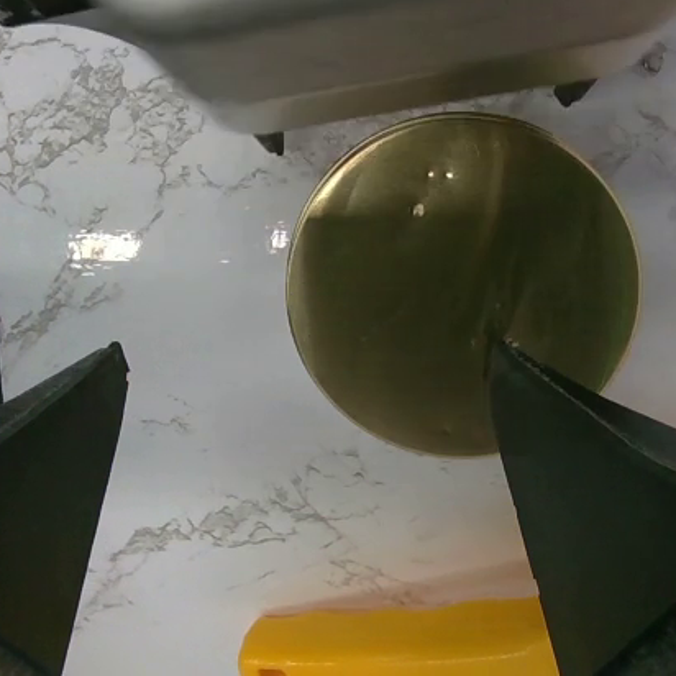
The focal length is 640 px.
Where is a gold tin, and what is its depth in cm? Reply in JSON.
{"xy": [460, 232], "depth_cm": 14.9}
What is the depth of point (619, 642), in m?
0.088
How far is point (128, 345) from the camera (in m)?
0.237
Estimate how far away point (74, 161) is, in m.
0.228
